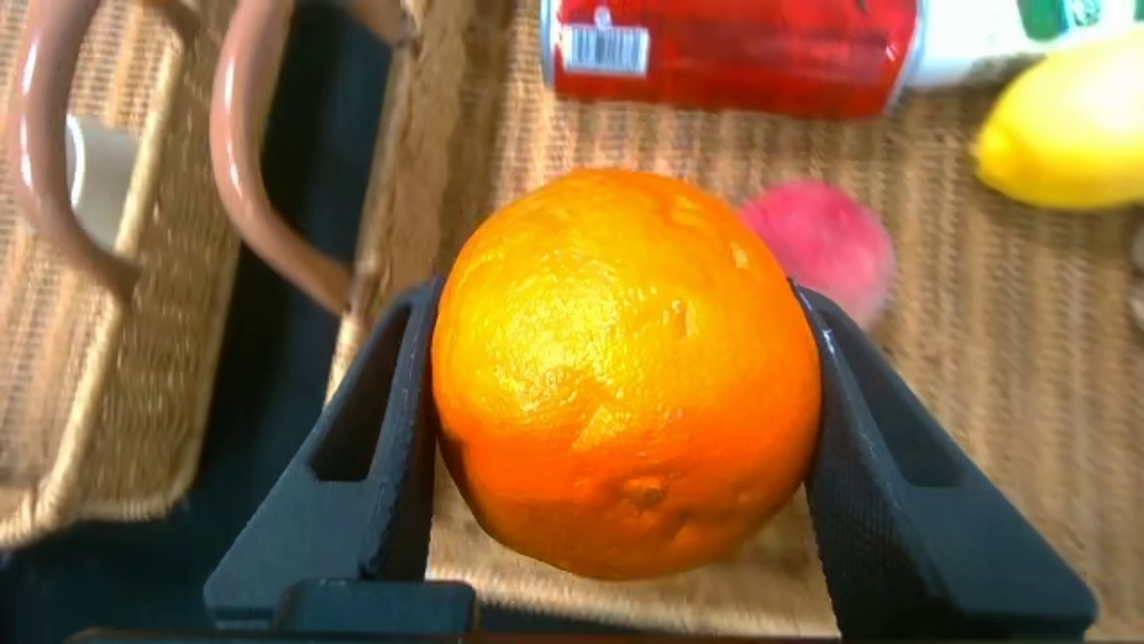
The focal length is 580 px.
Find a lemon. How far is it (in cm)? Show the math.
Pixel: (1064, 135)
Edges: (1058, 50), (1058, 208)
Span in the image = 208 - 50 = 158 px
Physical span ≈ 6.1 cm
Distance = focal length · physical span / span in the image = 580 · 6.1 / 158 = 22.4 cm
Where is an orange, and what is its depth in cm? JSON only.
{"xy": [626, 367], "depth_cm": 7.6}
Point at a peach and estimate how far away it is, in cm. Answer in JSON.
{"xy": [823, 242], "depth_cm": 20.1}
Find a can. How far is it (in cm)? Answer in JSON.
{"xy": [724, 45], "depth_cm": 23.4}
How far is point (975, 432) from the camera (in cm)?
25.0
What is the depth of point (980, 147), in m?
0.24
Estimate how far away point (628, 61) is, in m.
0.24
